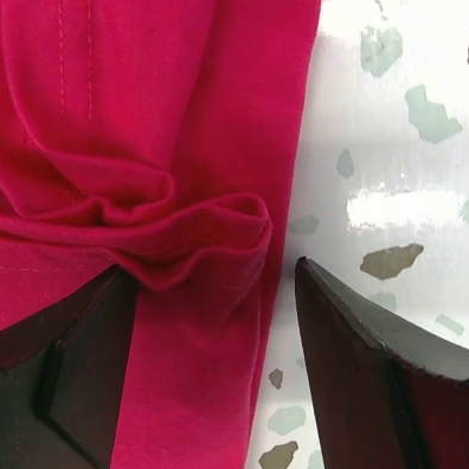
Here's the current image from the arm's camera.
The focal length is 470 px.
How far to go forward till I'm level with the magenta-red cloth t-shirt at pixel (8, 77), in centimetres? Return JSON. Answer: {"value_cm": 2.2}
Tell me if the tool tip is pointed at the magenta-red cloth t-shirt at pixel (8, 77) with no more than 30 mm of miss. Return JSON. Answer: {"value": false}
